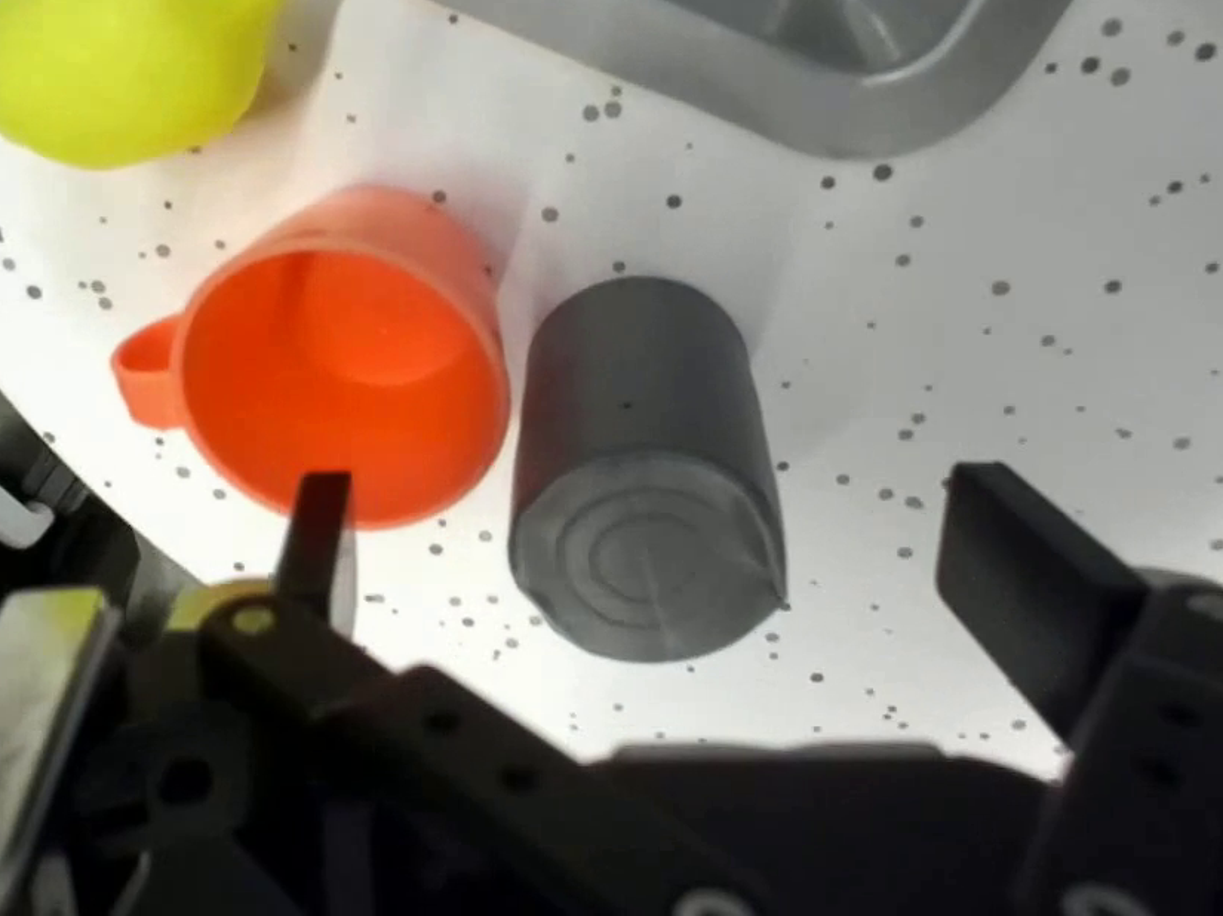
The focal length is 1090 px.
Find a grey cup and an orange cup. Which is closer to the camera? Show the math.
Grey cup: at (641, 442), depth ≈ 16.2 cm
Orange cup: at (344, 359), depth ≈ 22.1 cm
Compare the depths: 16.2 < 22.1
Closer to the camera: grey cup
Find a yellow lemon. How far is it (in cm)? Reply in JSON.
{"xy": [122, 33], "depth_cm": 16.3}
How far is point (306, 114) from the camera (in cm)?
20.0
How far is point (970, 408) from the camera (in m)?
0.21
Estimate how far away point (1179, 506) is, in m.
0.21
